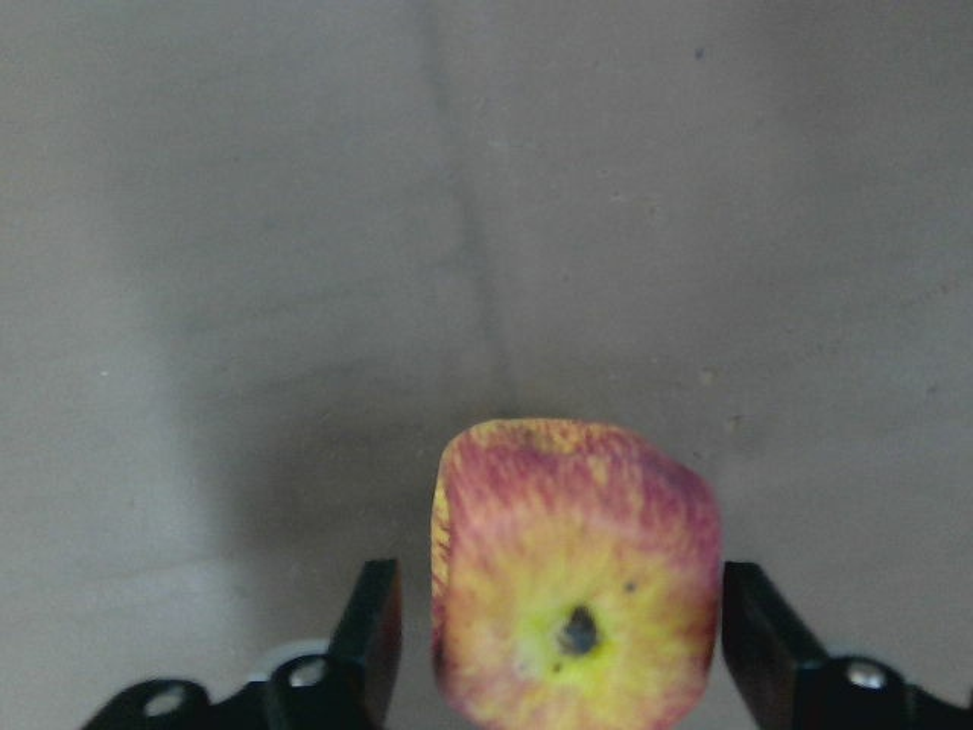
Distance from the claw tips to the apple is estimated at 3.0 centimeters.
